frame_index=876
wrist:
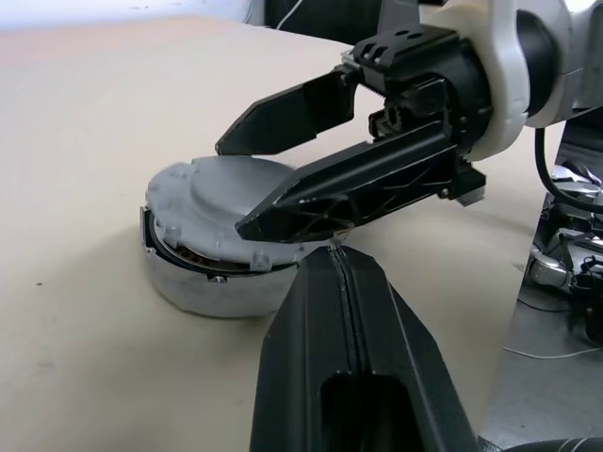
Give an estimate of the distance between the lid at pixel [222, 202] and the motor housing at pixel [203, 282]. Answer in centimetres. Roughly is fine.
3 cm

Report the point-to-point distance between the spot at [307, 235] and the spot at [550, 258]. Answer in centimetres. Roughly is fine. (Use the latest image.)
121 cm

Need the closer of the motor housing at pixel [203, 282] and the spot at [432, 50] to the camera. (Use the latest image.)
the spot at [432, 50]

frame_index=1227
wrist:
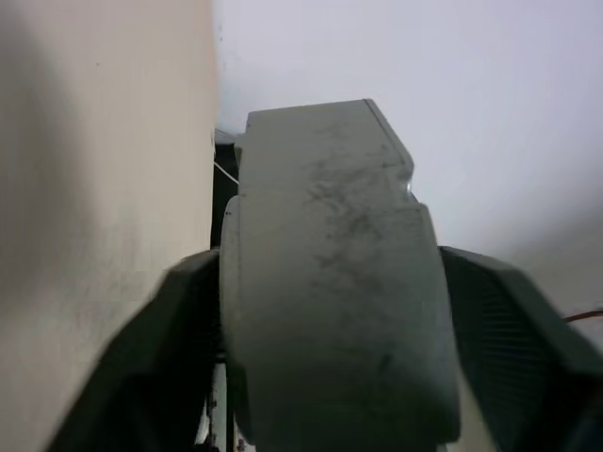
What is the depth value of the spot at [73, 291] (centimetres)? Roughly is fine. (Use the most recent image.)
12 cm

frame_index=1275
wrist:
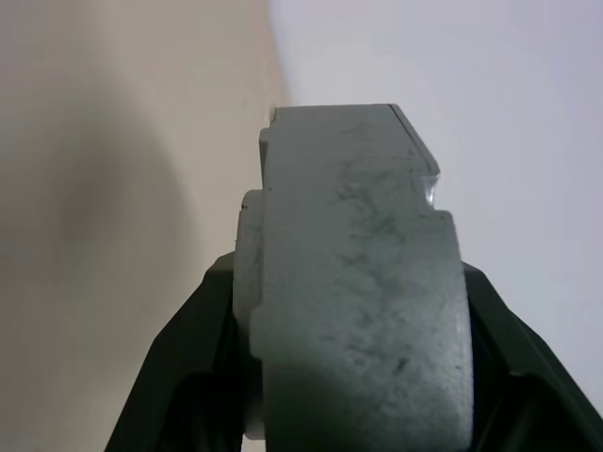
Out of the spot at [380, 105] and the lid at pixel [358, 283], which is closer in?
the lid at pixel [358, 283]

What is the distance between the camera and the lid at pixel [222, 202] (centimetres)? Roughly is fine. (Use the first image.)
15 cm

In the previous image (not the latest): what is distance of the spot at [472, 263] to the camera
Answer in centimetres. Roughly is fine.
8 cm

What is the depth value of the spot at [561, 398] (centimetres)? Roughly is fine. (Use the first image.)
86 cm

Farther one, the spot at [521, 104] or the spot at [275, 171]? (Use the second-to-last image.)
the spot at [521, 104]

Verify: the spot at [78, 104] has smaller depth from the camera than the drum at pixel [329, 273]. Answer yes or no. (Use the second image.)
no

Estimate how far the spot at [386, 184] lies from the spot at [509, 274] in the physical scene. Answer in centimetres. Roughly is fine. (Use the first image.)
13 cm

